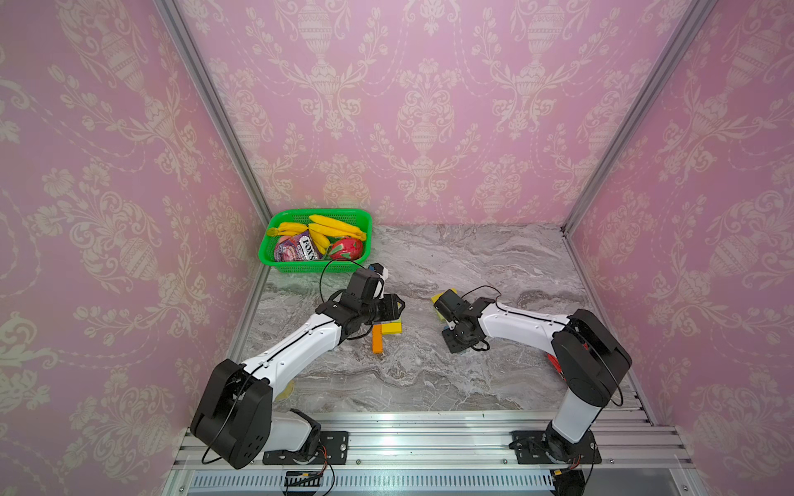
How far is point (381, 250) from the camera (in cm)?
116.8
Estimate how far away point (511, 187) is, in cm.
111.0
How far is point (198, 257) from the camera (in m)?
0.827
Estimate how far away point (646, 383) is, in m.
0.878
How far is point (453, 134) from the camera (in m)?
0.951
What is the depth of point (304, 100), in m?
0.874
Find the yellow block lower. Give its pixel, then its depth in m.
(390, 328), 0.945 m
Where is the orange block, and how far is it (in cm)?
(378, 343), 92.3 cm
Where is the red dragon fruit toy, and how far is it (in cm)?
(348, 249), 105.8 cm
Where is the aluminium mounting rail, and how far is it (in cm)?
(472, 455), 74.7 cm
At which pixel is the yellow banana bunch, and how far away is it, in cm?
(319, 228), 110.4 cm
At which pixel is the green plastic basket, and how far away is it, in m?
(362, 219), 1.147 m
